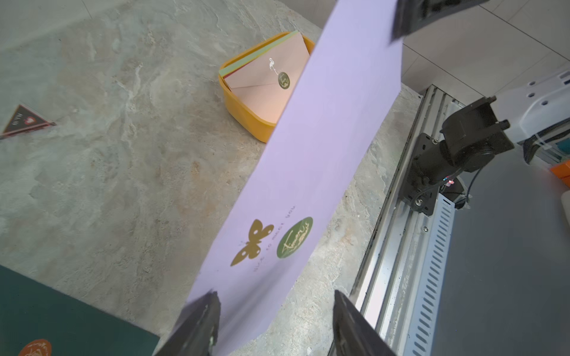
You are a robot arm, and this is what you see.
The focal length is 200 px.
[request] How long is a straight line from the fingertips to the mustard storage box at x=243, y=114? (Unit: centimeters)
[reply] 30.4 centimeters
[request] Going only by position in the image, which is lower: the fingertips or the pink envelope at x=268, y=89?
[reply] The fingertips
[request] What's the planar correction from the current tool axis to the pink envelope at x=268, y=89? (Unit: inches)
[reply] Left: 0.7 inches, then up: 2.7 inches
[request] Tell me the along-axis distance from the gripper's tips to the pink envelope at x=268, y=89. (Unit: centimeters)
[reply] 33.6 centimeters
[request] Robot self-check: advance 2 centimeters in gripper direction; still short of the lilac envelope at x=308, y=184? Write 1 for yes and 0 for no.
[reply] 1
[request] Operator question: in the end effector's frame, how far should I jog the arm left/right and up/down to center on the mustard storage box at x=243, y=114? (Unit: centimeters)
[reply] Left: 6.1 centimeters, then up: 3.4 centimeters
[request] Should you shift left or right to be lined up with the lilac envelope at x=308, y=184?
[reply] Right
